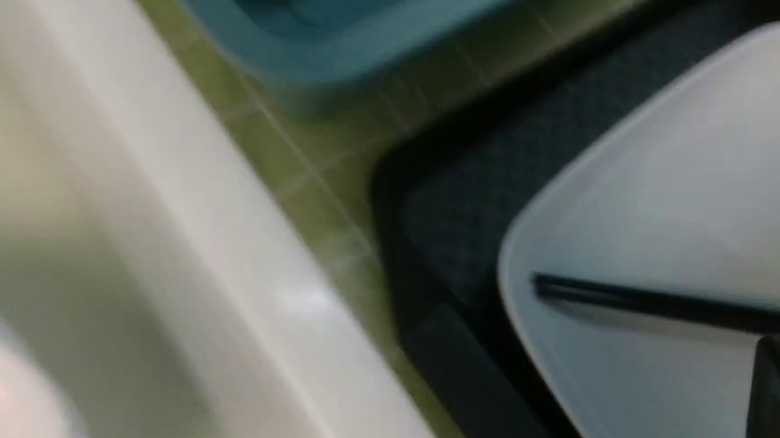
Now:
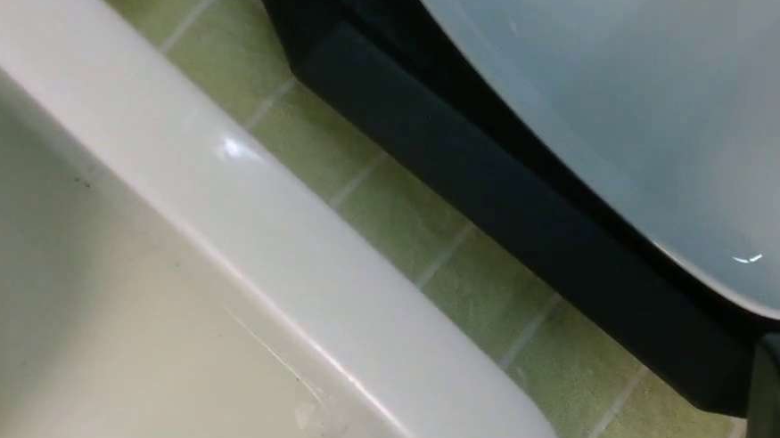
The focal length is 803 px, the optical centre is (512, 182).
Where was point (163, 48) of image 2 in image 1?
hidden
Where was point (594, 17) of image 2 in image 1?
[669, 343]
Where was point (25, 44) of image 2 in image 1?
[275, 335]
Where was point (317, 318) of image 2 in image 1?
out of view
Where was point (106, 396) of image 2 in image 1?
out of view
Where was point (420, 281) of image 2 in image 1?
out of view
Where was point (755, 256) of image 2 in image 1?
out of view
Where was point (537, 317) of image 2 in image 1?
out of view
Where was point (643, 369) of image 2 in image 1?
out of view
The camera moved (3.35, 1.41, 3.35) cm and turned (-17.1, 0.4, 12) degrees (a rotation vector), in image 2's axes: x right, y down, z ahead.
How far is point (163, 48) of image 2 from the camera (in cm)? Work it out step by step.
Match in image 1: hidden, so can't triangulate
Depth ≈ 27.2 cm
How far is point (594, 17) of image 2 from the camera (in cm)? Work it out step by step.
Match in image 1: (669, 343)
Lens distortion: small
Without the rotation = (669, 343) rotated by (17.1, -0.4, -12) degrees = (667, 67)
Disparity in x = 667 - 594 = 73 px
Pixels from centre = 667 - 512 = 155 px
Depth = (focal length × move right - pixels from centre × move ahead) / disparity = (803 × 3.35 - 155 × 3.35) / 73 = (2690.05 - 519.25) / 73 = 2170.8 / 73 = 29.7 cm
